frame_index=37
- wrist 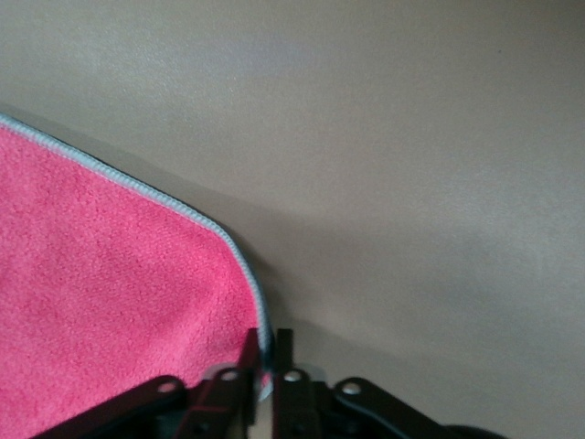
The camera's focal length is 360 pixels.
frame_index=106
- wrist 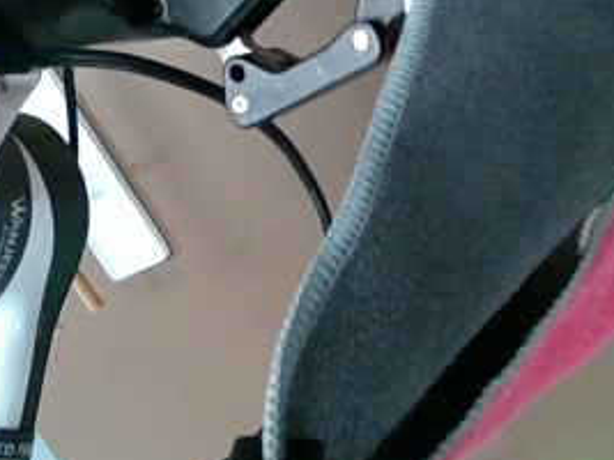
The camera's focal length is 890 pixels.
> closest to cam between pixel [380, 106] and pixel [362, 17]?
pixel [380, 106]
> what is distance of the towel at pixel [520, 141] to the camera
approx. 0.185 m
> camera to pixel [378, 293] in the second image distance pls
approx. 0.167 m
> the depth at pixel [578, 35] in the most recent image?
approx. 0.192 m
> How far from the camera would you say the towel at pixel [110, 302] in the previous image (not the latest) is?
approx. 0.177 m
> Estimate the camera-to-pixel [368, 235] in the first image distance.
approx. 0.175 m
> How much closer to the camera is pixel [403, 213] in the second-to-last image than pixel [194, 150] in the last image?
0.694 m
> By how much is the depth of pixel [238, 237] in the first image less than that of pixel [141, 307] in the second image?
0.862 m
